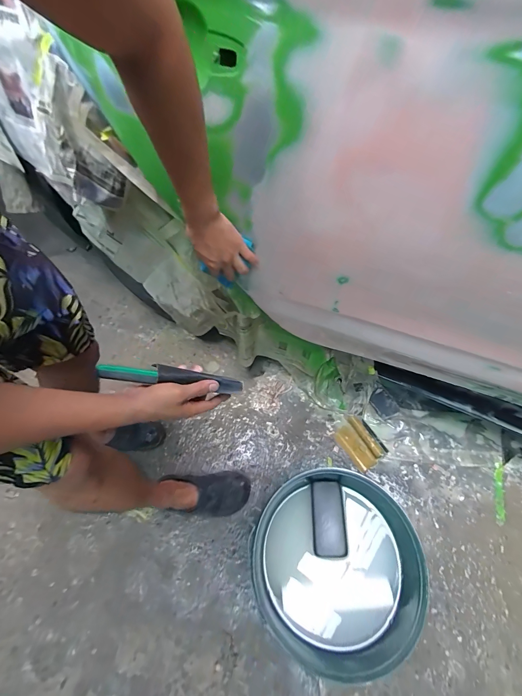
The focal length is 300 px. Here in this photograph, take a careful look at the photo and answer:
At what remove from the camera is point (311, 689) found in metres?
0.656

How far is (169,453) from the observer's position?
3.211 ft

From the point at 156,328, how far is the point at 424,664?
1.247m

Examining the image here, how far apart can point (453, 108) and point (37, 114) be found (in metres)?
0.775

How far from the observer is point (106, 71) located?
461 mm

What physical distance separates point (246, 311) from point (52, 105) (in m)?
0.558

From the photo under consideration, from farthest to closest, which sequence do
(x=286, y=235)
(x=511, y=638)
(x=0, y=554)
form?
(x=0, y=554), (x=511, y=638), (x=286, y=235)

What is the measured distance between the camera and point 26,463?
1.330 ft

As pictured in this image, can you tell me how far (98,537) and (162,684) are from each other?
36.7cm

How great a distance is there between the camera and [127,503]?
61.4 centimetres

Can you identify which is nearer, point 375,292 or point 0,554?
point 375,292

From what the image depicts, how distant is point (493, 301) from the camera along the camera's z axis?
1.624 ft

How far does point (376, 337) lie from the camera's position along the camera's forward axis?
0.670 m

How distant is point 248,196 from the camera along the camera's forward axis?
20.76 inches

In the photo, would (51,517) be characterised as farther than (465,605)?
Yes

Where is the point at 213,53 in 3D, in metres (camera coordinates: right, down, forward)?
(-0.063, -0.392, 0.402)

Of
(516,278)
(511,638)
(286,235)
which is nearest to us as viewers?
(516,278)

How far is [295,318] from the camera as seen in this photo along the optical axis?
28.64 inches

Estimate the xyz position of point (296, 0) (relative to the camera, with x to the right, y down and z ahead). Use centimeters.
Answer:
(4.0, -38.7, 33.6)

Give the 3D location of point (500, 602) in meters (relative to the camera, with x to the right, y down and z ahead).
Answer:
(0.570, 0.604, 0.716)

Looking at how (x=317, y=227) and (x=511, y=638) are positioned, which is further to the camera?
(x=511, y=638)

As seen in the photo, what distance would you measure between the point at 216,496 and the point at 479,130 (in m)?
0.889

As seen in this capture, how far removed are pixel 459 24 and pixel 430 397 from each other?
2.535ft
